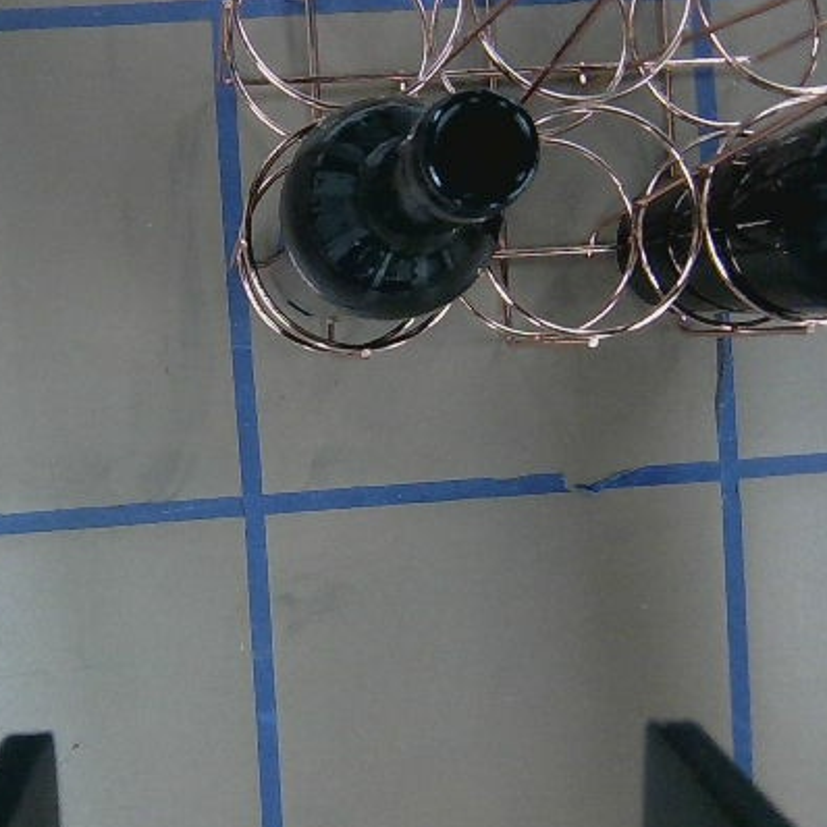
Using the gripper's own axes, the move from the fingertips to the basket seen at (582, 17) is 13.9 cm to the right, 21.3 cm up and 33.0 cm forward.
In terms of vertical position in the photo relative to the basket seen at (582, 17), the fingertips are further down.
